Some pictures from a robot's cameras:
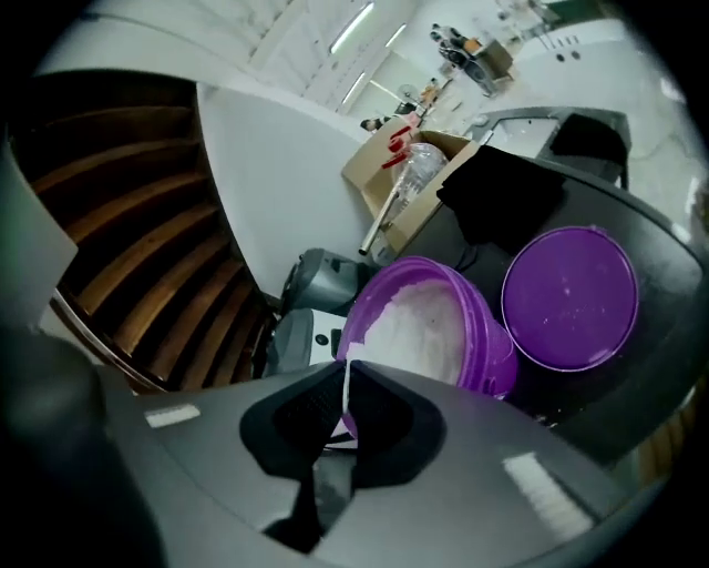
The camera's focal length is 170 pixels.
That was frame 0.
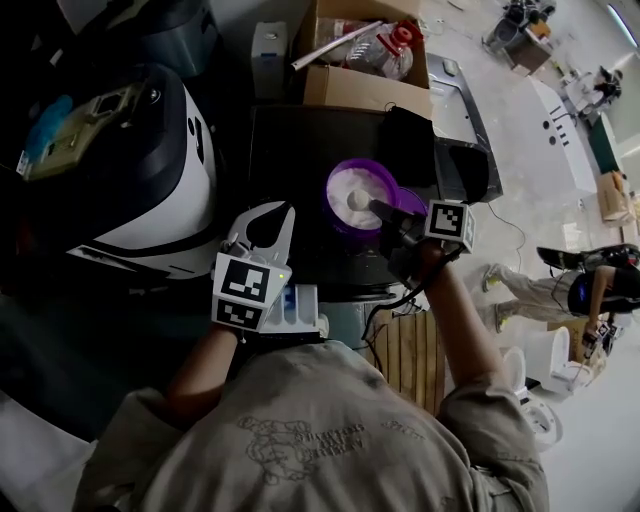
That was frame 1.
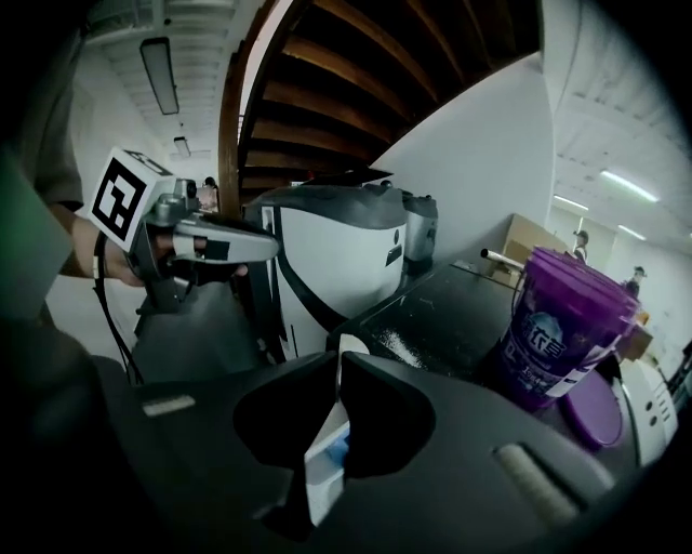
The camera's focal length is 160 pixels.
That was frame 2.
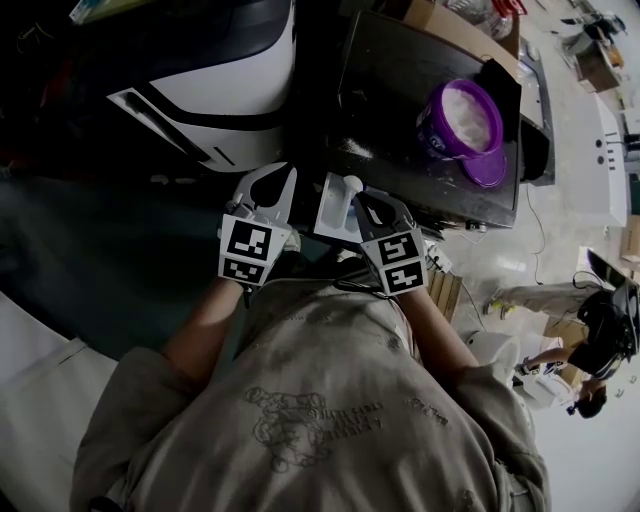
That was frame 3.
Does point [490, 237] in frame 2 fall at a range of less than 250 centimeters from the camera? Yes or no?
Yes.
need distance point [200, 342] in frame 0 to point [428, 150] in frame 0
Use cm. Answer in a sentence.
That's roughly 180.6 centimeters.
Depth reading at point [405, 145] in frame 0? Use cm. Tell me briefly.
49.8 centimeters or so.
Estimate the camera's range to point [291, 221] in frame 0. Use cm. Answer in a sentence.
Its depth is about 131.3 centimeters.
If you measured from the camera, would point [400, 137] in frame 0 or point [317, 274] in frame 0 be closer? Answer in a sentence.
That's point [400, 137] in frame 0.
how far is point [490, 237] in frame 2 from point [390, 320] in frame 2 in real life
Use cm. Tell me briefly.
About 134.0 centimeters, straight-line.
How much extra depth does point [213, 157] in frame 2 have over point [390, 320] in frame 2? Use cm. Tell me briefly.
Approximately 294.0 centimeters.
